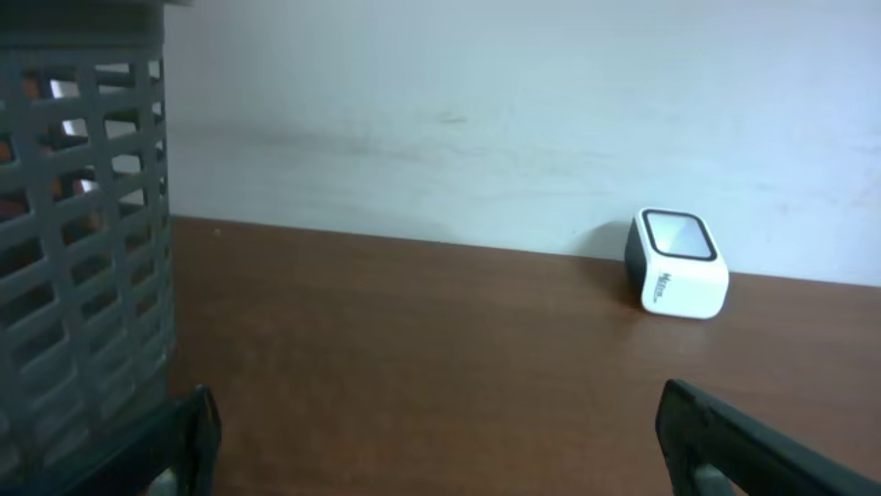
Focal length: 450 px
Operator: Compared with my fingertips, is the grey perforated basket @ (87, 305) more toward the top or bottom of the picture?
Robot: top
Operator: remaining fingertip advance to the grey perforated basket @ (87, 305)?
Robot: roughly 5.1 in
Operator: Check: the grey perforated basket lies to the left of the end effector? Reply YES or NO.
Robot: YES
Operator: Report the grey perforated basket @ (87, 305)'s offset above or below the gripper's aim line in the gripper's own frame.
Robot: 2.4 in down
